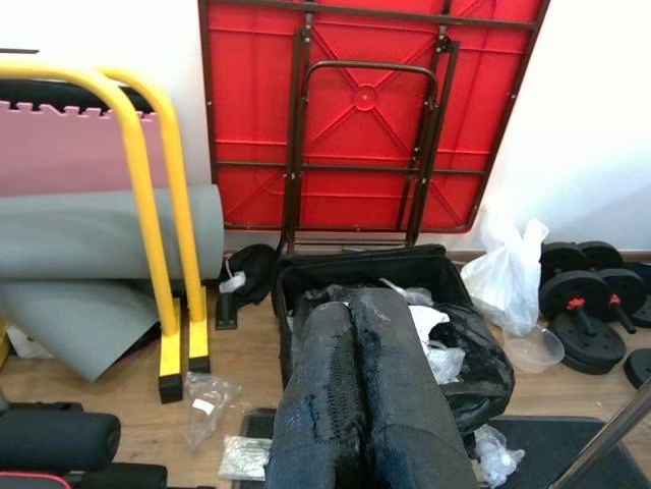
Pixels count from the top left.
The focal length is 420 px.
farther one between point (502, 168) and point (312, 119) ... Point (502, 168)
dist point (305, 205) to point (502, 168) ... 0.609 m
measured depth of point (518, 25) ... 1.021 m
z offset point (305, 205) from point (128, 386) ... 0.227 m
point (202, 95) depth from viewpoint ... 1.021 m
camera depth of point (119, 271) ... 0.926 m
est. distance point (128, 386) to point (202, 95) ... 0.721 m
